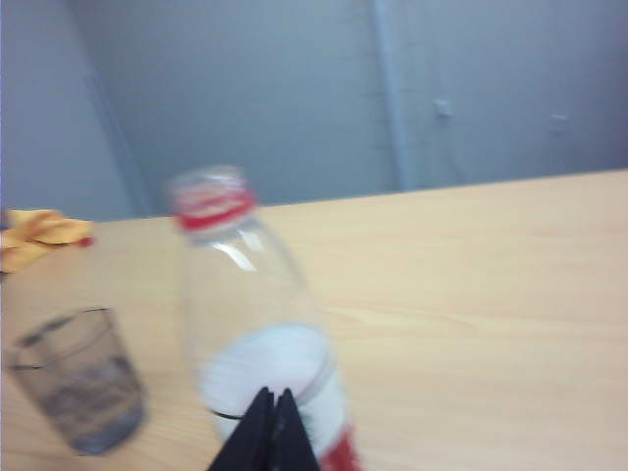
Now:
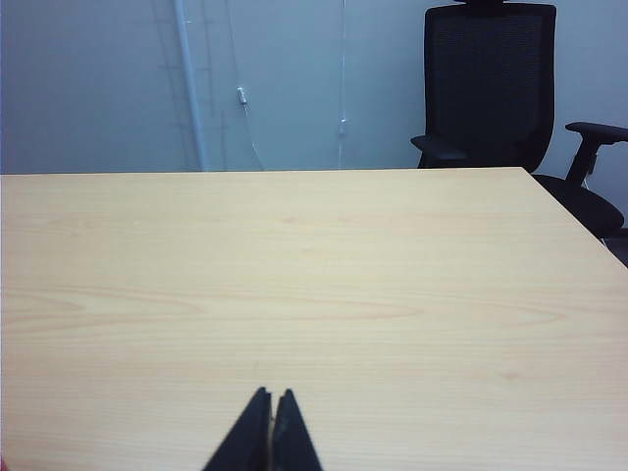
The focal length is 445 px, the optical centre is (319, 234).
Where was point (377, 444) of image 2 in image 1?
out of view
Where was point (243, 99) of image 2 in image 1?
[443, 112]
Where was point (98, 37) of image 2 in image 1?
[309, 79]
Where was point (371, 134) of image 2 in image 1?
[593, 128]
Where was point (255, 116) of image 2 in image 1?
[455, 127]
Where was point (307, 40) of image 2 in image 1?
[510, 40]
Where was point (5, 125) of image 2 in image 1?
[239, 164]
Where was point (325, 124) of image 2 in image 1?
[534, 124]
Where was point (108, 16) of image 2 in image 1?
[316, 58]
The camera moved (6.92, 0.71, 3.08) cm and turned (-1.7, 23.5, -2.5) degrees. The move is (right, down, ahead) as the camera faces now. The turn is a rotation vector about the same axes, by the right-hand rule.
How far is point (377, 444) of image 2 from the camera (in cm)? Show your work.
In image 1: out of view, so can't triangulate
Depth by eye ~ 27.2 cm
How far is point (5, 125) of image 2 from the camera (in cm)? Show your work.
In image 1: (239, 164)
Lens distortion: small
With the camera's turn undone = (239, 164) rotated by (1.7, -23.5, 2.5) degrees = (26, 128)
Shift in x = 26 - 5 = 21 px
Pixels from centre = 26 - 319 = -293 px
Depth = (focal length * move right - pixels from centre * move ahead) / shift = (445 * 6.92 - (-293) * 3.08) / 21 = (3079.4 - (-902.44)) / 21 = 3981.84 / 21 = 189.6 cm
